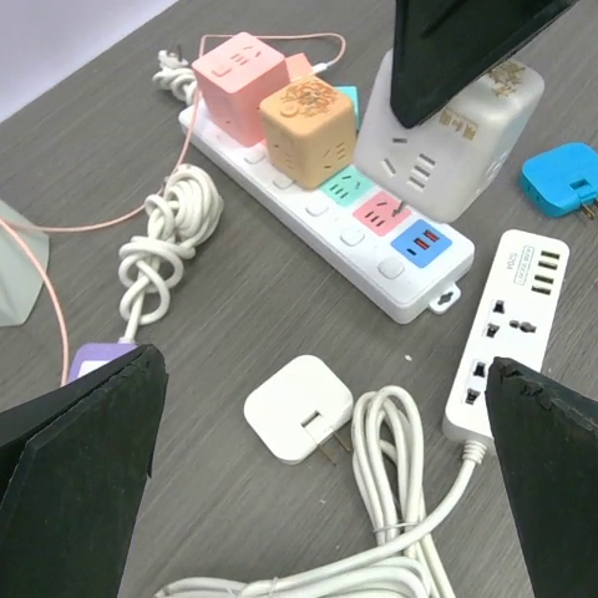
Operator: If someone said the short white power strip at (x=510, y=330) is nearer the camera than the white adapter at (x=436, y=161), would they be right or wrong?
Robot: wrong
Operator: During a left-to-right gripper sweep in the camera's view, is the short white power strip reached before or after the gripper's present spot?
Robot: after
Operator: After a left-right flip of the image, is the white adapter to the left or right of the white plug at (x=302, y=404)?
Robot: left
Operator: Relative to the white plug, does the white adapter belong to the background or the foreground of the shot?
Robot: the foreground
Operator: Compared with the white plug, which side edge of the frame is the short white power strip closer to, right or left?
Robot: right
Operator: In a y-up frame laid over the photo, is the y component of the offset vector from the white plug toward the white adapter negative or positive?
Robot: positive
